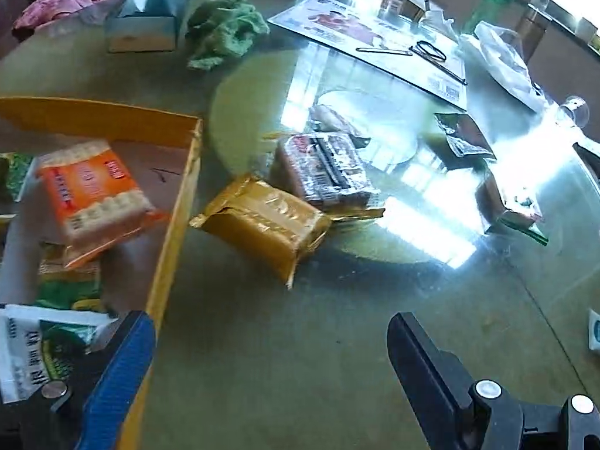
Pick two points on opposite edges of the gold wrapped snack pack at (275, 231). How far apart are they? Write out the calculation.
True span: about 7.3 cm
Edge pixels: (217, 194), (310, 253)
Span in pixels = sqrt((310 - 217)^2 + (253 - 194)^2) = 110 px
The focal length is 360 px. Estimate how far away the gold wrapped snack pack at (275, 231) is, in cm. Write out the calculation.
Depth = focal length * true span / span in pixels = 360 * 7.3 / 110 = 23.9 cm
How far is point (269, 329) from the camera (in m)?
0.247
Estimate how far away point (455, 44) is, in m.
0.609
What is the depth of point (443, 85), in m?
0.465
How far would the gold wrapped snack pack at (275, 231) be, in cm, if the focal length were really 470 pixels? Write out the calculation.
Depth = focal length * true span / span in pixels = 470 * 7.3 / 110 = 31.2 cm
